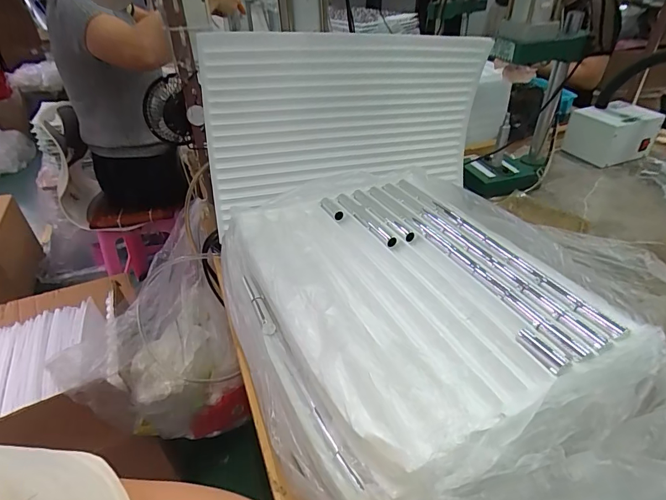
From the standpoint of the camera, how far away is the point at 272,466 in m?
0.405

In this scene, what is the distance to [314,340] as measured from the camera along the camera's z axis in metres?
0.392

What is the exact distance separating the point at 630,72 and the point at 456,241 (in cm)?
70.0

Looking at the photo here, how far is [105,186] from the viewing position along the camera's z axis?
4.428 feet

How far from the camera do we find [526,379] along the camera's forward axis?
36.0 cm

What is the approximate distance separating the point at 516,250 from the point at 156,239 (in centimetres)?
150.4

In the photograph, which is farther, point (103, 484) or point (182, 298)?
point (182, 298)

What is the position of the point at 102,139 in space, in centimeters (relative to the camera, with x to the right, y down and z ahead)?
(-68.4, -32.9, 119.2)

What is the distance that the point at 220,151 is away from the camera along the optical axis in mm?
641

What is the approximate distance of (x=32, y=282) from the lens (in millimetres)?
1704

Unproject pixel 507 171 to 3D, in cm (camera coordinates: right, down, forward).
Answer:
(37.7, -16.9, 86.6)

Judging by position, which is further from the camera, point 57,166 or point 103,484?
point 57,166

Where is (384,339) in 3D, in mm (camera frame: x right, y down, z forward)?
(50, 87, 389)

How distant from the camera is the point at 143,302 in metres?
0.812

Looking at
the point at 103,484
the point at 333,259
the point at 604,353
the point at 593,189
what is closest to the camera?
the point at 103,484

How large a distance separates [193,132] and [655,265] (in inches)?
31.75

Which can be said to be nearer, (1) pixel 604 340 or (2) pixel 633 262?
(1) pixel 604 340

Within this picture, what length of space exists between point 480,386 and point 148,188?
3.969 feet

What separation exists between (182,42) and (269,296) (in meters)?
0.528

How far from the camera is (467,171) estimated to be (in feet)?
2.786

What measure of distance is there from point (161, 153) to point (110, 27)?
0.350m

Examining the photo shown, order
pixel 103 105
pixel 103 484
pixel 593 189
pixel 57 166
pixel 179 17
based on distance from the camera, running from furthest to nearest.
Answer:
pixel 57 166 → pixel 103 105 → pixel 593 189 → pixel 179 17 → pixel 103 484

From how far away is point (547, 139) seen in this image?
0.896 m
